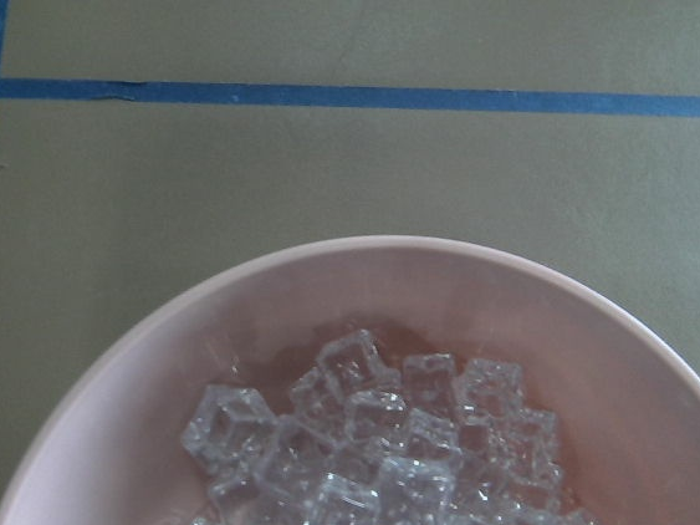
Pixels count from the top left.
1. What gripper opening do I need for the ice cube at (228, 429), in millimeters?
26 mm
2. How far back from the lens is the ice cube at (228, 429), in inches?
7.9 in
